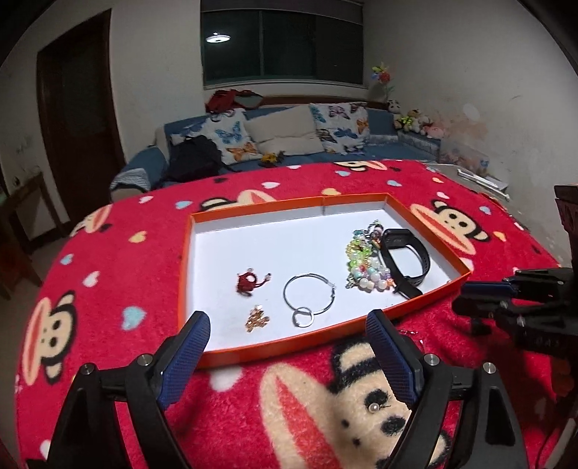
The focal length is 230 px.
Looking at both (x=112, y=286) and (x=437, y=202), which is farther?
(x=437, y=202)

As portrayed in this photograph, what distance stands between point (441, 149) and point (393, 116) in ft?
2.370

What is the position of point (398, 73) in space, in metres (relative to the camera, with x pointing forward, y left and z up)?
(1.876, -1.237, 1.862)

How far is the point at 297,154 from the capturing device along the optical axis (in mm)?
1659

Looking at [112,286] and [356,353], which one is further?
[112,286]

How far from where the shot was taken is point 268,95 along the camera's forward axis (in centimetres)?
209.8

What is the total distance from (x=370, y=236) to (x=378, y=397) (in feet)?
0.618

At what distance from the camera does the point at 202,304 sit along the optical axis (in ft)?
0.649

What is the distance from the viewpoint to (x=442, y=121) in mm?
1632

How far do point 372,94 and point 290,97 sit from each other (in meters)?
1.244

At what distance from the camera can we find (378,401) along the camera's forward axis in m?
0.125

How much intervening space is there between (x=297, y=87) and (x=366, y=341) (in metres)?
2.659

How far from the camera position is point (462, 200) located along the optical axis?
39.4 cm

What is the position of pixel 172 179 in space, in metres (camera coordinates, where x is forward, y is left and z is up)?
(1.258, 0.721, 0.353)

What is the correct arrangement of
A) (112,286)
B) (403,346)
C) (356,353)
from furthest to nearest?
(112,286) > (356,353) > (403,346)

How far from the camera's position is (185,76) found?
1383mm

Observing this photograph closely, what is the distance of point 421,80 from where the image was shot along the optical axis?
1.658 m

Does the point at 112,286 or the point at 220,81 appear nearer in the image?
the point at 112,286

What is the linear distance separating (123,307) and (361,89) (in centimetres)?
320.8

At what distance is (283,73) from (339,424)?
292.8cm

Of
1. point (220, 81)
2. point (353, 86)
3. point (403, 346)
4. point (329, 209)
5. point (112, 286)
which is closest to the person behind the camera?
point (403, 346)

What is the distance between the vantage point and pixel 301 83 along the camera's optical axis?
7.123ft

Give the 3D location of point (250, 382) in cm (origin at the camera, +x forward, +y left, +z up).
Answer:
(14.2, 2.9, -11.0)
